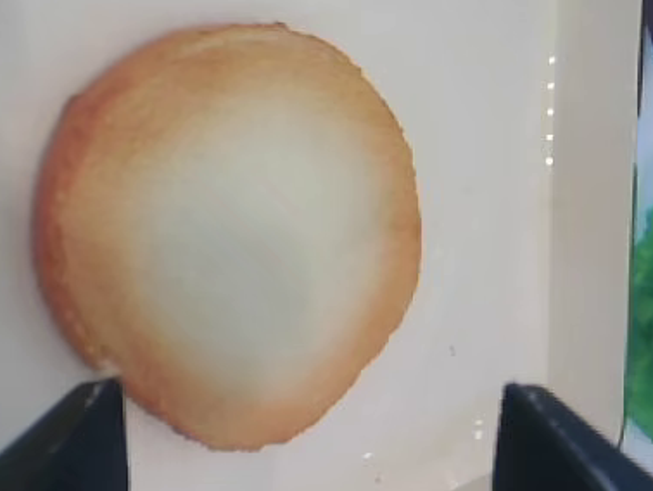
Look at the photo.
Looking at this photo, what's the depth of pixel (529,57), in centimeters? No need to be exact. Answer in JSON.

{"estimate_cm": 25}

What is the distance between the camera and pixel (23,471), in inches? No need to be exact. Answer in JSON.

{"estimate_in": 4}

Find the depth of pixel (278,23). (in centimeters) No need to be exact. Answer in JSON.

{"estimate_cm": 19}

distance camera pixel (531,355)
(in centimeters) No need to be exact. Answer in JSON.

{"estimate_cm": 28}

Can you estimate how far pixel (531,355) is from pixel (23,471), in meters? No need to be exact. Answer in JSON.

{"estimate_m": 0.21}

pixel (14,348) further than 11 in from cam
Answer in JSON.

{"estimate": false}

